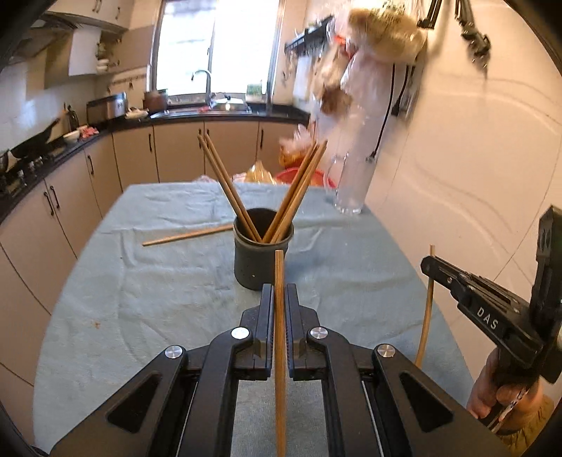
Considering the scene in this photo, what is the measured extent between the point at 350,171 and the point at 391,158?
253mm

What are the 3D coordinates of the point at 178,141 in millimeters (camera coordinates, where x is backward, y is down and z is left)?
(-1256, -631, 686)

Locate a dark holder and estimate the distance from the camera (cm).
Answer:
(262, 253), 27.2 cm

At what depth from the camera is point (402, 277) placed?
379 millimetres

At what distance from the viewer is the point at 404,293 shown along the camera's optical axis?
0.347 metres

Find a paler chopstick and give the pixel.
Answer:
[427,309]

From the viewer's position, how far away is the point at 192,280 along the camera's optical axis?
31.5 centimetres

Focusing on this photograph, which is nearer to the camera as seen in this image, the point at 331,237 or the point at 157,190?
the point at 331,237

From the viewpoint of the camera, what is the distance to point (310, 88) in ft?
4.016

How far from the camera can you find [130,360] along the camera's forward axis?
7.53 inches

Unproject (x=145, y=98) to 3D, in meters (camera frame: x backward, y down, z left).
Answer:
(-1.234, -1.095, 1.081)

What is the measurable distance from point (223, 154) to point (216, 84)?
2.710 ft

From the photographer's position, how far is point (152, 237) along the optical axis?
37.2 centimetres

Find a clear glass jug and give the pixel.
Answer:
(348, 186)

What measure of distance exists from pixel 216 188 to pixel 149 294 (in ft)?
1.141

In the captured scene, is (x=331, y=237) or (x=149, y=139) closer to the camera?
(x=331, y=237)

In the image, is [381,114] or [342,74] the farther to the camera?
[342,74]

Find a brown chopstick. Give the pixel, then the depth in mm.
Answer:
[280, 352], 117 mm

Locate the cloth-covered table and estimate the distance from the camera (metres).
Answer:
(158,299), 0.275 metres

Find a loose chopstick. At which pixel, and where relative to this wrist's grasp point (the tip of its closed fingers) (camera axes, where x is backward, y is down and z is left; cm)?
(186, 236), offset (-25.6, -3.0, 17.8)

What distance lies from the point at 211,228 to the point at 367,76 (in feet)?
2.260

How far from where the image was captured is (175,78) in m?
1.437

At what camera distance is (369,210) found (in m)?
0.577
